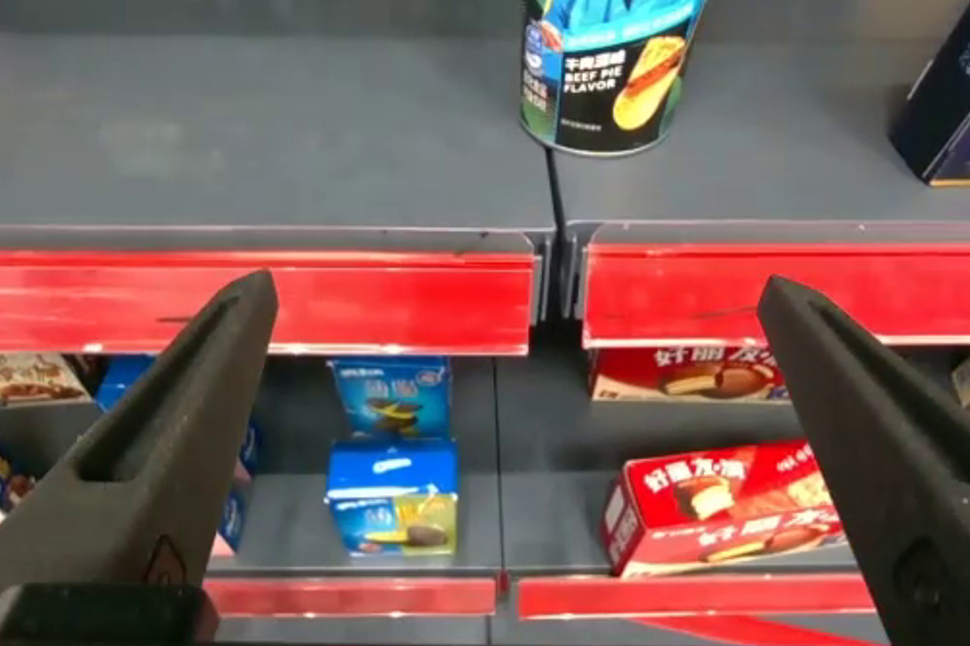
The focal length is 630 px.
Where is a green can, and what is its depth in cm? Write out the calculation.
Pixel: (614, 53)
Edge pixels: (523, 60), (685, 60)
Size in pixels = 685 − 523 = 162 px
Real size ≈ 6.2 cm
Depth = focal length × real size ÷ size in pixels = 630 × 6.2 ÷ 162 = 24.1 cm
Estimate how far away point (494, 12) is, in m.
0.338
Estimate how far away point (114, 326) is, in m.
0.242
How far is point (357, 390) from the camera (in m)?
0.532
